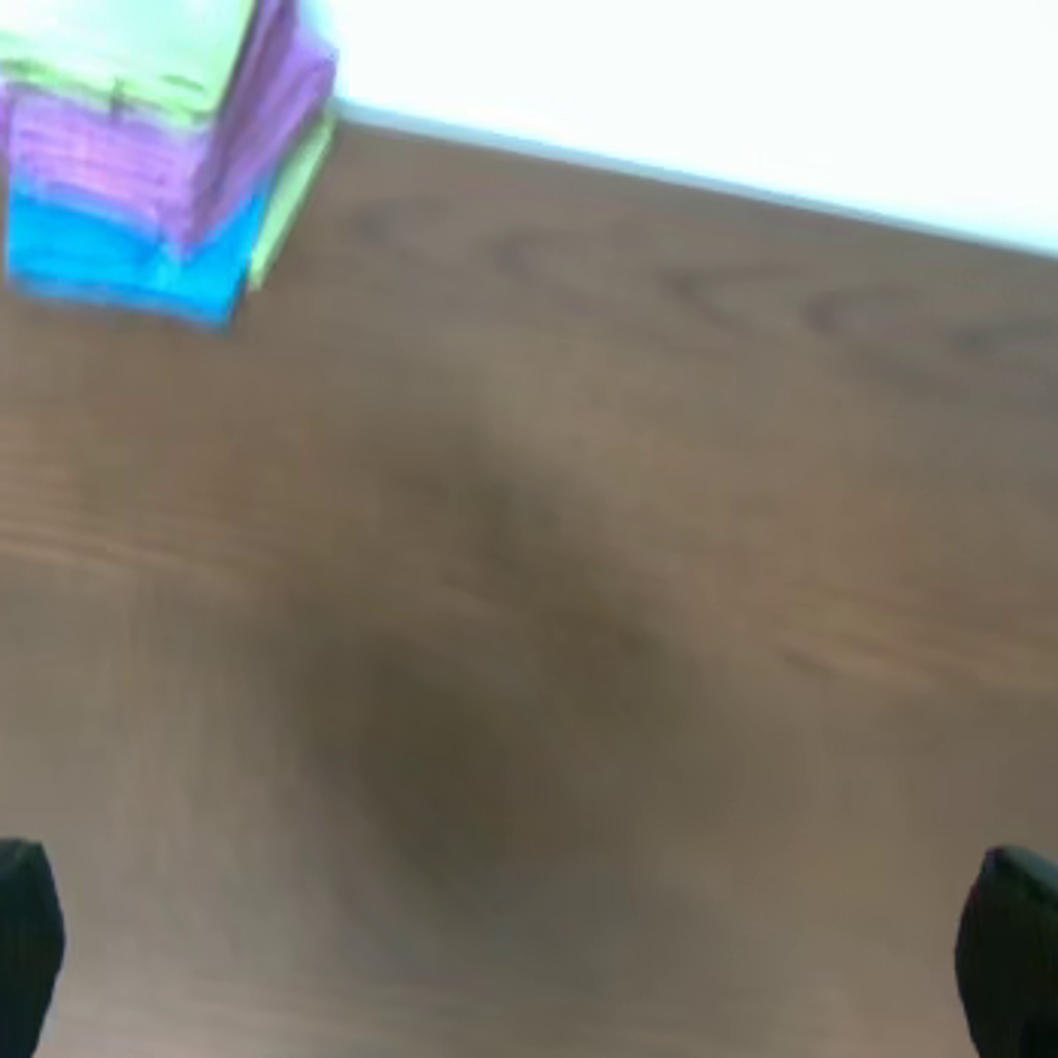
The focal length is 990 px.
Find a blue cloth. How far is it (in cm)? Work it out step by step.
Location: (80, 256)
Edges: (7, 254), (250, 254)
Size in the image = 250 - 7 = 243 px
Real size: about 11.9 cm
Depth = focal length * real size / size in the image = 990 * 11.9 / 243 = 48.5 cm
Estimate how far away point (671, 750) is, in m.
0.454
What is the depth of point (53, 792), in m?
0.391
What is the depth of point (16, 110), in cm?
43.4
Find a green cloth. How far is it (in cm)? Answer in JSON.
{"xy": [283, 222], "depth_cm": 55.1}
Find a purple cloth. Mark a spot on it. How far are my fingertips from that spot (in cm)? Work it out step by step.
Where the fingertips would meet: pixel (491, 895), depth: about 9.5 cm
Purple cloth: pixel (162, 177), depth: about 45.0 cm
Forward = object depth - fingertip depth = 45.0 - 9.5 = 35.5 cm
Right of the fingertips: about -15.5 cm
Down from the fingertips: about -20.4 cm
Total distance = sqrt(forward^2 + right^2 + down^2) = sqrt(35.5^2 + (-15.5)^2 + (-20.4)^2) = 43.8 cm
